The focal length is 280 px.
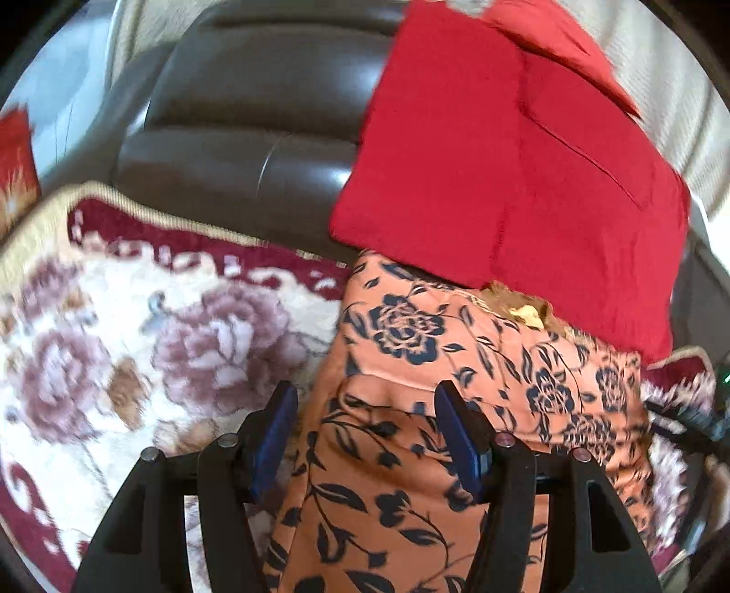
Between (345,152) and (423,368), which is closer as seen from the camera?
(423,368)

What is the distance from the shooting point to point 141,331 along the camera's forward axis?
207 millimetres

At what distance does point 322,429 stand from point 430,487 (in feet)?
0.262

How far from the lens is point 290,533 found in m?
0.123

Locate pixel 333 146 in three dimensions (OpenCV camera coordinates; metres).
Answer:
(-0.044, -0.243, 0.358)

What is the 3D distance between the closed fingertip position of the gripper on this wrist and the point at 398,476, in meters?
0.072

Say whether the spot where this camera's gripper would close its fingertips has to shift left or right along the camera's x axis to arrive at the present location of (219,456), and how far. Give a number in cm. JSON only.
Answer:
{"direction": "left", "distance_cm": 4.2}

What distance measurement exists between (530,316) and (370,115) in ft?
1.230

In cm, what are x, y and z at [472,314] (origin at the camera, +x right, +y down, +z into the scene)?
(11.7, 0.1, 28.4)

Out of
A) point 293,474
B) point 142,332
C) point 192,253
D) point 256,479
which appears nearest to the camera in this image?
point 256,479

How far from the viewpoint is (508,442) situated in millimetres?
73

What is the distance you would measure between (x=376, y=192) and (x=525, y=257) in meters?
0.256

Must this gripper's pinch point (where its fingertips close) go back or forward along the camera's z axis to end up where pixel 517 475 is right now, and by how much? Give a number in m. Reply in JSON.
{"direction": "back", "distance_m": 0.072}

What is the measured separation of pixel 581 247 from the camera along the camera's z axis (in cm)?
38.4

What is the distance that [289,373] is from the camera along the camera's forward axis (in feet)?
0.713

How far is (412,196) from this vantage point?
1.208 feet

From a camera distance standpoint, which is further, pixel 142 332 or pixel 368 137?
pixel 368 137

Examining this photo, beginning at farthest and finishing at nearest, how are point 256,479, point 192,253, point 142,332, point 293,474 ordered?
point 192,253
point 142,332
point 293,474
point 256,479

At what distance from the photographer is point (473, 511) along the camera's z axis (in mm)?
148

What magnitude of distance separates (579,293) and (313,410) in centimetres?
49.1

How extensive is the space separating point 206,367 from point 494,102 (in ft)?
1.770

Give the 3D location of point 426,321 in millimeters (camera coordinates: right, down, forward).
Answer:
(58, 8, 255)

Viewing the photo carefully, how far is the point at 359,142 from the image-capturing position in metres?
0.354

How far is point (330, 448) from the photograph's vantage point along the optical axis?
16.0cm

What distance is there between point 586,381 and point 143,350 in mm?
473

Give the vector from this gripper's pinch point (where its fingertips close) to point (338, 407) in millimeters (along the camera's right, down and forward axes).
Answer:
(-16, 27, 44)

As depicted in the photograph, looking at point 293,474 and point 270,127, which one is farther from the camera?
point 270,127
